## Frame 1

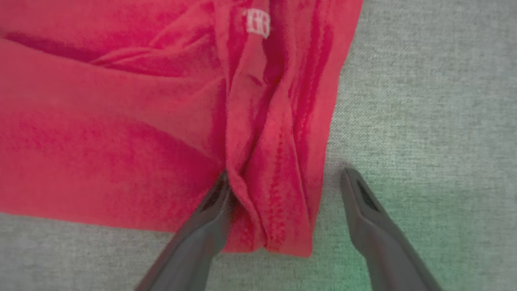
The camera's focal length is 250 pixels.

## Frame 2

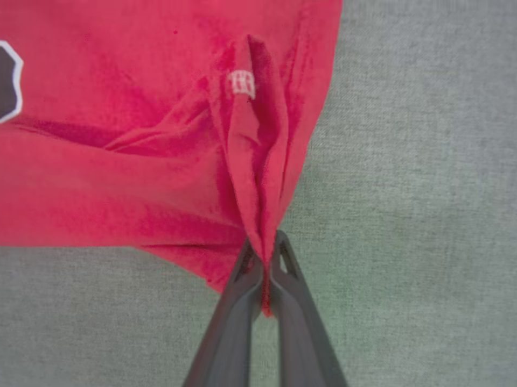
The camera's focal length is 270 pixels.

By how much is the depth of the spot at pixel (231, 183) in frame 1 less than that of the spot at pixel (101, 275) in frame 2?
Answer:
40 mm.
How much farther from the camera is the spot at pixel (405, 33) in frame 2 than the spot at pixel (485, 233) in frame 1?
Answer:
25 mm.
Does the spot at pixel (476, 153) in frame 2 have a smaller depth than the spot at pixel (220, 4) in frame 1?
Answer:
No.
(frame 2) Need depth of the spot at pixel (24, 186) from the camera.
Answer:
About 118 mm.
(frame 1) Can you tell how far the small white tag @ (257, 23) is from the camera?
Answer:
About 87 mm.
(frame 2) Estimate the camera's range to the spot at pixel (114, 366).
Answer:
About 139 mm.
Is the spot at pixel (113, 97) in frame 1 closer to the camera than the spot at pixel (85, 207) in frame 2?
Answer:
Yes.
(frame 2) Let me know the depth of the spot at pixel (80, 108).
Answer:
About 119 mm.
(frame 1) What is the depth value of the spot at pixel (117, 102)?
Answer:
About 97 mm.
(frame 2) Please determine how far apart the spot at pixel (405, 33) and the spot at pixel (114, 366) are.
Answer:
About 221 mm.
